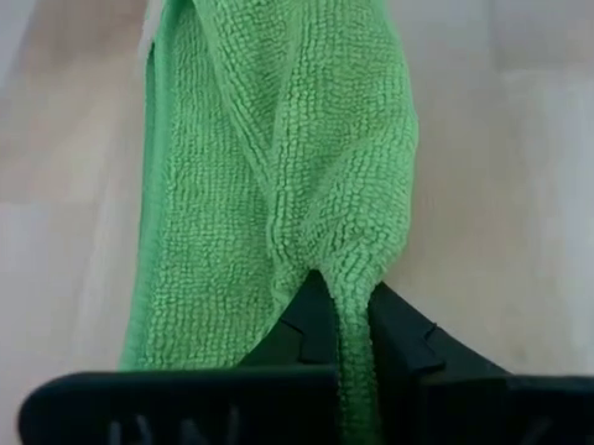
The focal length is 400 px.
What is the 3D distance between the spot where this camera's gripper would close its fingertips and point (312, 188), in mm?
31

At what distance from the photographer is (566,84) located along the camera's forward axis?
134 millimetres

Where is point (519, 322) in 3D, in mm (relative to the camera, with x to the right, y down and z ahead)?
(60, 27, 105)

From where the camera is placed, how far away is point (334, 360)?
6.2cm

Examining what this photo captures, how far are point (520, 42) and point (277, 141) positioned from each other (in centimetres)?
10.0

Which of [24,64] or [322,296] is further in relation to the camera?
[24,64]

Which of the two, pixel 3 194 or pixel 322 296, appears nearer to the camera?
pixel 322 296

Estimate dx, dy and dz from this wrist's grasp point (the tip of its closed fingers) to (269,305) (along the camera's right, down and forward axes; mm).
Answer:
(-22, 3, 2)

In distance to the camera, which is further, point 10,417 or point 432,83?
point 432,83

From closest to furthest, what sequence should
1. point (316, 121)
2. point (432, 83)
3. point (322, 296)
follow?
point (322, 296), point (316, 121), point (432, 83)

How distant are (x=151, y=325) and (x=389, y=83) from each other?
0.095m

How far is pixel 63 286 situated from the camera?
0.112 m

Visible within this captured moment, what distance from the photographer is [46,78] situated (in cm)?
14.0

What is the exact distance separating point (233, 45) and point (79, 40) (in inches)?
2.45

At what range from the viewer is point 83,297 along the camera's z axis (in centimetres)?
11.1

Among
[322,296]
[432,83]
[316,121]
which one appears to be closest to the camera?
[322,296]

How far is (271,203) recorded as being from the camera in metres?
0.112

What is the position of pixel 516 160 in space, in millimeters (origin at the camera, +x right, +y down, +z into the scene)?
(69, -20, 123)

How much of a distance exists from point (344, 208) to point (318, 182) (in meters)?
0.013

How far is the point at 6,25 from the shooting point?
14.9 centimetres

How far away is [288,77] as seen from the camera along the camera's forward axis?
11.8 cm

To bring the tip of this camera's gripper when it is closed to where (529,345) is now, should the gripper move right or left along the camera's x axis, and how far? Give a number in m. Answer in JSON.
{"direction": "right", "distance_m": 0.047}

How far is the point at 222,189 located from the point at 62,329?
5.7 cm

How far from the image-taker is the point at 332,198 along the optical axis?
105mm

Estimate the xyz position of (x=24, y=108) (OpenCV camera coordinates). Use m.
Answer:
(-0.090, -0.038, 0.135)

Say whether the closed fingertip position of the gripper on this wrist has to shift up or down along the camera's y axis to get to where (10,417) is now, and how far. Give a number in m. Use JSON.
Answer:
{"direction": "down", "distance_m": 0.028}

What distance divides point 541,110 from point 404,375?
0.113 meters
